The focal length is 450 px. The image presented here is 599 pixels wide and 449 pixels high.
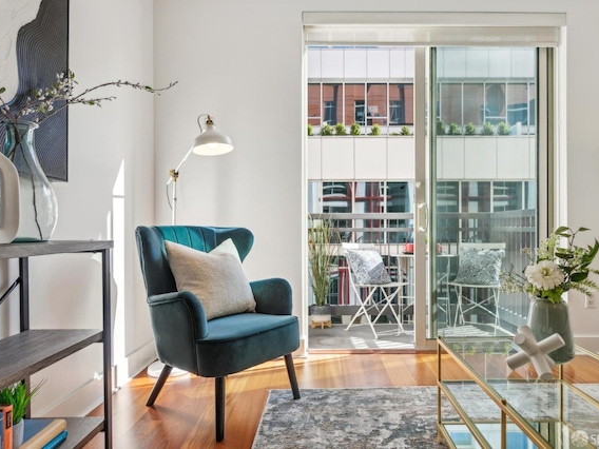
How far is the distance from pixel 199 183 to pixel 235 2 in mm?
1337

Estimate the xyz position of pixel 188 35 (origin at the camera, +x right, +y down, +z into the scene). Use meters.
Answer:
(-0.81, -1.37, 3.27)

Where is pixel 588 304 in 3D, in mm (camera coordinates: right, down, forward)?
(2071, 570, 3187)

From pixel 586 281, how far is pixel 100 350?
233 cm

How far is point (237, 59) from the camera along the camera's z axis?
10.7ft

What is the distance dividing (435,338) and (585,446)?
7.44 ft

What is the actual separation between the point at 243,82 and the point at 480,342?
2.38 meters

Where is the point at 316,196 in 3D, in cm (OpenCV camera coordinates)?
(20, -31, 503)

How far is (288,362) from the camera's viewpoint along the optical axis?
233cm

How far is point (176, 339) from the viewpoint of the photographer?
2044 mm

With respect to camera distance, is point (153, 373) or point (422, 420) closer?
point (422, 420)

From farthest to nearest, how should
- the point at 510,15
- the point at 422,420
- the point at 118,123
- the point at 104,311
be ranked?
the point at 510,15 → the point at 118,123 → the point at 422,420 → the point at 104,311

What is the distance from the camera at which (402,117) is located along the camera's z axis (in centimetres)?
524

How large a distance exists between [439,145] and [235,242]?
1.71 meters

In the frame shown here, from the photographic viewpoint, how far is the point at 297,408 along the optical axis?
225 cm

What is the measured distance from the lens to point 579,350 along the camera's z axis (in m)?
1.75

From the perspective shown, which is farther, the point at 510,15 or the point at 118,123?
the point at 510,15

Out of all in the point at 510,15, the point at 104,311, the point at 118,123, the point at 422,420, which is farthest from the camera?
the point at 510,15

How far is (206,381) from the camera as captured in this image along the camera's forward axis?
2.69 m

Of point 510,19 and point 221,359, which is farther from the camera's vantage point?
point 510,19

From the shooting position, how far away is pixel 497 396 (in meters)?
1.29

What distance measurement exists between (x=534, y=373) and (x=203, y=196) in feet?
7.89

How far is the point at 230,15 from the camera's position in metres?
3.26
